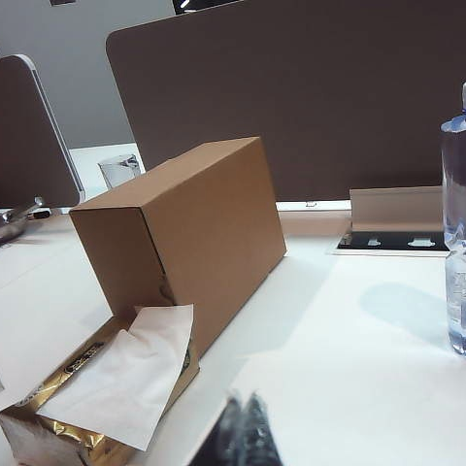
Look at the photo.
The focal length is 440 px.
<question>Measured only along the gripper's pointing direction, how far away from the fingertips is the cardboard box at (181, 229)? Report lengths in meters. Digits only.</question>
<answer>0.296</answer>
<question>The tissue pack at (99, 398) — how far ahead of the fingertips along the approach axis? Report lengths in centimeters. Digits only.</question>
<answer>16.3</answer>
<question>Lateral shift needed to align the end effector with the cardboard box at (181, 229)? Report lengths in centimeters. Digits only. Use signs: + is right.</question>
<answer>-10.0</answer>
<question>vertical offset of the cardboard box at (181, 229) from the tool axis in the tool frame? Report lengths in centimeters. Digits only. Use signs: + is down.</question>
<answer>13.7</answer>
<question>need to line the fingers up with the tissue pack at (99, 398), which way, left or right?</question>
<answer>left</answer>
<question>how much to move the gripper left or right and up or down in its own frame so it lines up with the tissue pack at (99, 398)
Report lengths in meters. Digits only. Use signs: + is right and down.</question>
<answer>(-0.142, 0.211)</answer>
